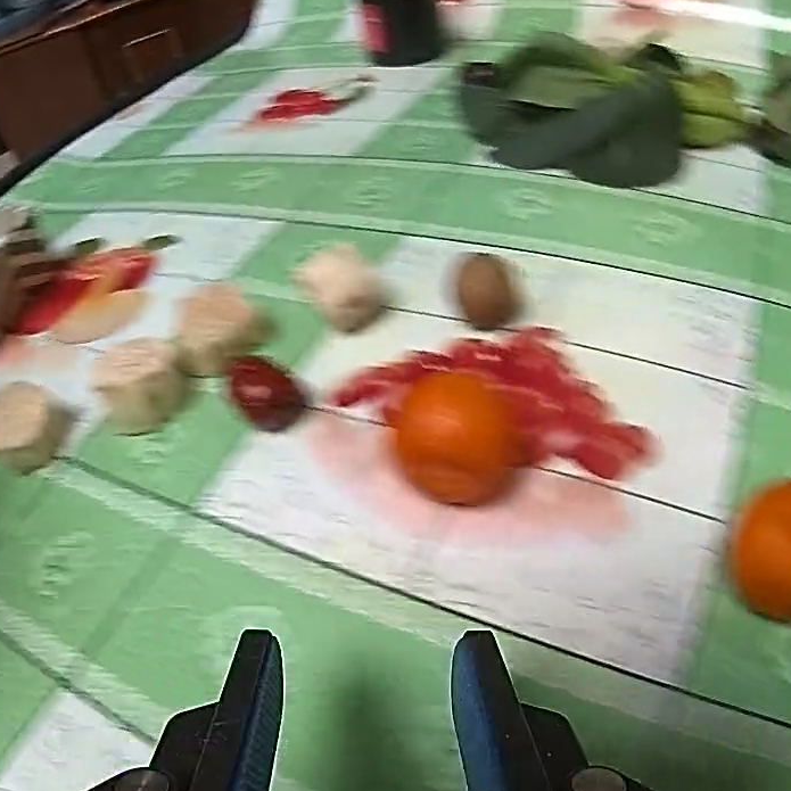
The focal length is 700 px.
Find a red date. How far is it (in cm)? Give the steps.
Pixel: (268, 392)
Endpoints: (234, 360), (293, 423)
Apparent span = √((293 − 234)² + (423 − 360)²) = 86 px
Actual span ≈ 2.7 cm
Depth = focal length × actual span / apparent span = 700 × 2.7 / 86 = 22.0 cm
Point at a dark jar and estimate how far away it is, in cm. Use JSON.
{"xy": [402, 16], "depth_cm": 38.2}
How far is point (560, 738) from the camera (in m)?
0.090
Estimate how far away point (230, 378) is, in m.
0.208
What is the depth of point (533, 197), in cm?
26.8
